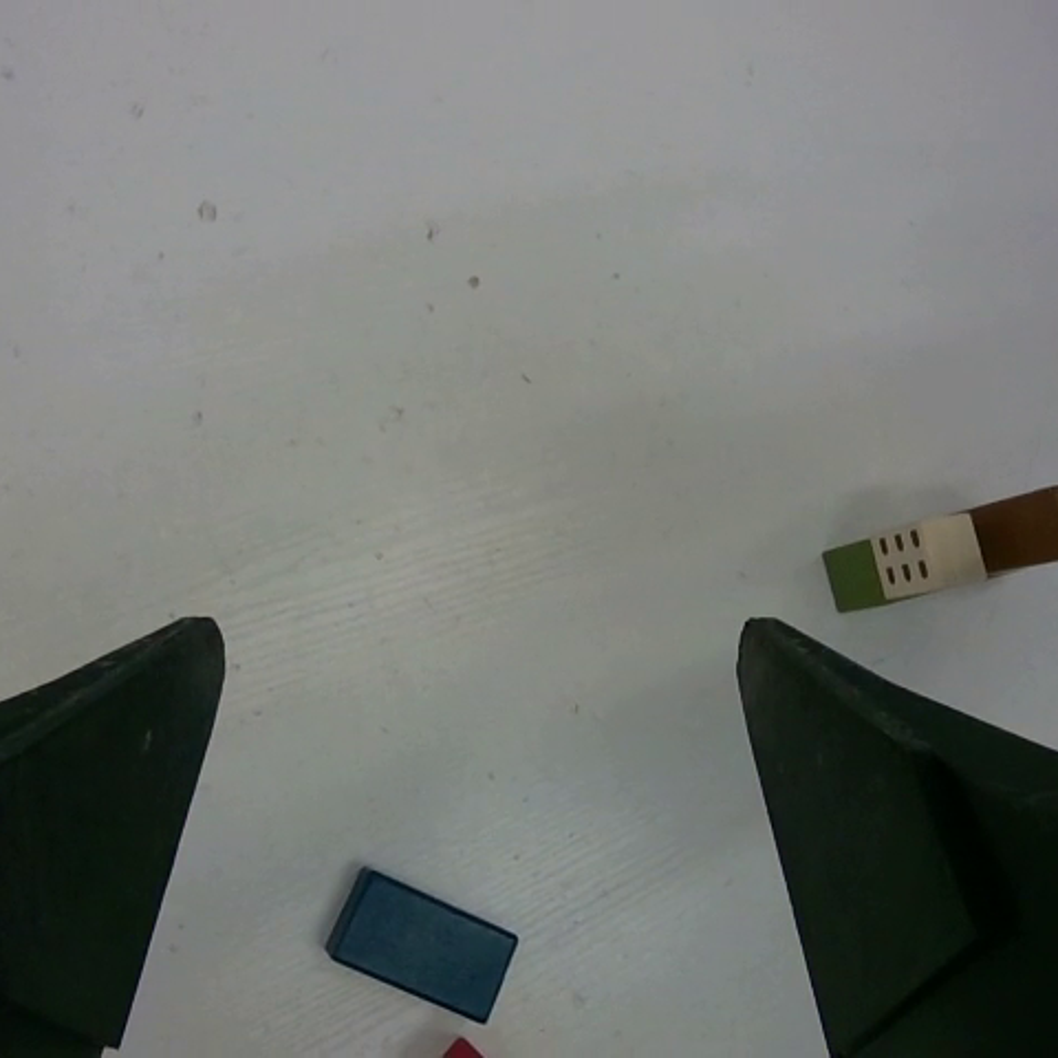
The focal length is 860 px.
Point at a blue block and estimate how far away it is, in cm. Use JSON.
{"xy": [424, 946], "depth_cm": 29.0}
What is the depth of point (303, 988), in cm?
28.5
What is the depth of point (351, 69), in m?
0.369
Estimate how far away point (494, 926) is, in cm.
30.1
